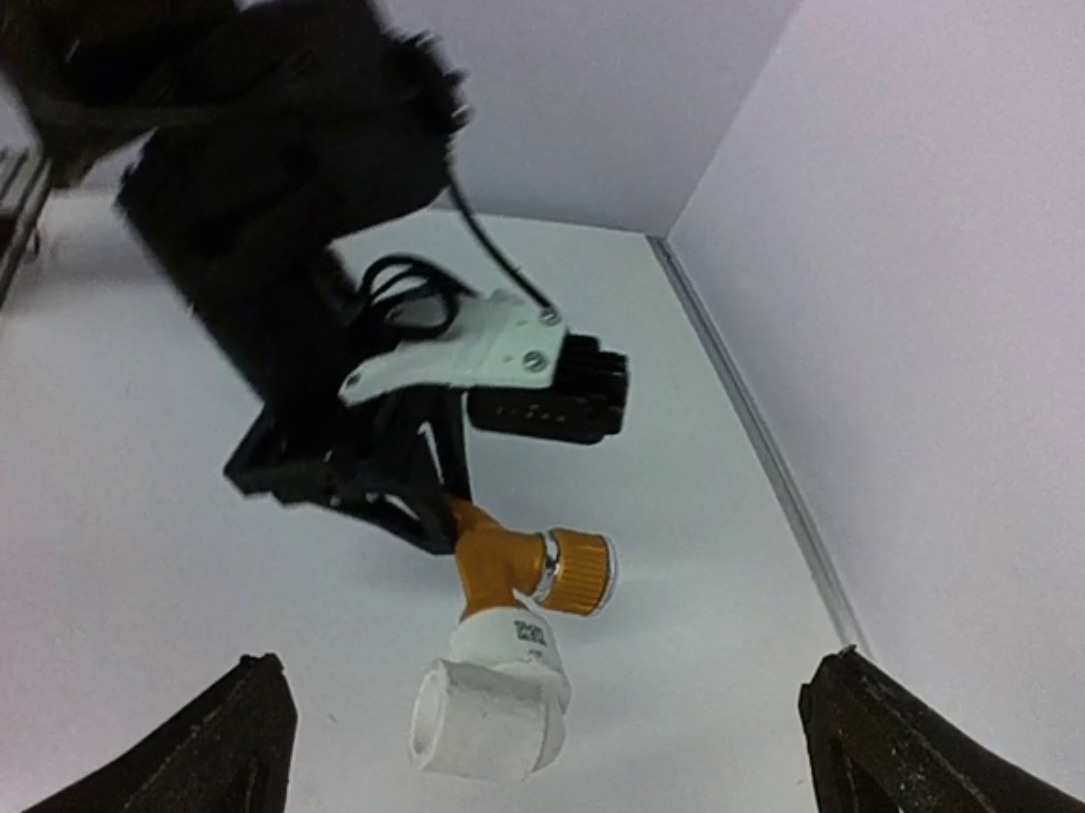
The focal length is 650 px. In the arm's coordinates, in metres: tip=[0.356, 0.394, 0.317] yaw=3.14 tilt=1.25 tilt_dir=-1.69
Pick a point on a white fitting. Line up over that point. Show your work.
White fitting: pixel (493, 701)
Going straight down, the gripper lands at: (449, 775)
Offset right in the image ≈ 0.010 m
Offset up in the image ≈ 0.023 m
Image right, in the arm's axes = (cos(yaw), sin(yaw)) = (cos(3.14), sin(3.14)) = (-1.000, 0.002)
Image up, in the arm's axes = (-sin(yaw), cos(yaw)) = (-0.002, -1.000)
Move = offset right × image right + offset up × image up = 0.010 × (-1.000, 0.002) + 0.023 × (-0.002, -1.000) = (-0.010, -0.023) m
Goal = tip + move = (0.356, 0.394) + (-0.010, -0.023) = (0.346, 0.371) m
Length of the move = √((-0.010)² + (-0.023)²) = 0.025 m
Lined up before the move (within 0.02 m)? 0.025 ≥ 0.02, so no
